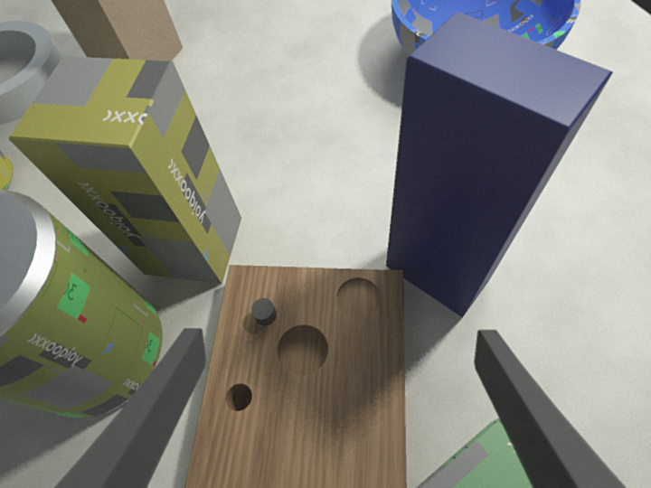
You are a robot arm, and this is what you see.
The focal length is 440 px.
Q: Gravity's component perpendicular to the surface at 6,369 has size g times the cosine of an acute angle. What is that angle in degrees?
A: 90°
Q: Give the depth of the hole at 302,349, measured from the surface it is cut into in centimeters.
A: 1 centimetre
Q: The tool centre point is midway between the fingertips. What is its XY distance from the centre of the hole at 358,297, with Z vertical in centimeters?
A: 5 centimetres
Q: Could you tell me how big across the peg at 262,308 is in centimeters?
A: 1 centimetre
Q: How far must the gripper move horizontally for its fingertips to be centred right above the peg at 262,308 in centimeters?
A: 6 centimetres
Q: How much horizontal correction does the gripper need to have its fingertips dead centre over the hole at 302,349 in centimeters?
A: 3 centimetres
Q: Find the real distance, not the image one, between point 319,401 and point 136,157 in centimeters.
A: 14 centimetres
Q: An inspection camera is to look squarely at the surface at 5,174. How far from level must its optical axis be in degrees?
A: 0°
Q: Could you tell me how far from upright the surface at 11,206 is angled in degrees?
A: 90°
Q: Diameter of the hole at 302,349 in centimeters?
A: 3 centimetres
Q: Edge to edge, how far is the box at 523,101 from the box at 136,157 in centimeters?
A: 10 centimetres
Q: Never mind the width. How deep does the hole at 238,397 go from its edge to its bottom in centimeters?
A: 2 centimetres
